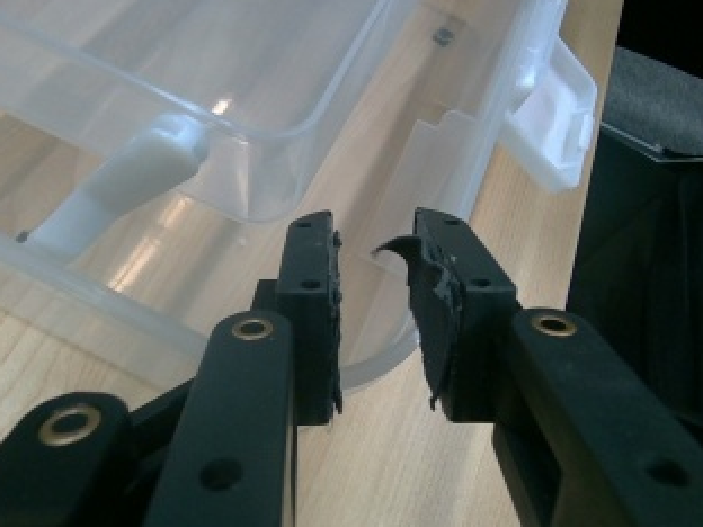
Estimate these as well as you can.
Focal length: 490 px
Prompt: Check which of the surface at (659, 480) and the surface at (449, 469) is farther from the camera.
Response: surface at (449, 469)

Prompt: Length of the straight line joining the surface at (499, 309) and the surface at (659, 480) (cm)?
Response: 3.5

Prompt: Please report the distance between the lens and the surface at (192, 212). Report lengths in cm.
Response: 22.9

Prompt: At what distance from the camera does the surface at (627, 172) appear (cm)?
Response: 40.2

Prompt: i need the depth for the surface at (361, 496)
Report lengths in cm.
Response: 18.8

Prompt: What's the as-the-crow-flies distance from the surface at (449, 469) to the surface at (627, 172) (cm)?
Response: 31.8

Prompt: What is the depth value of the surface at (499, 309) (cm)?
Response: 8.2

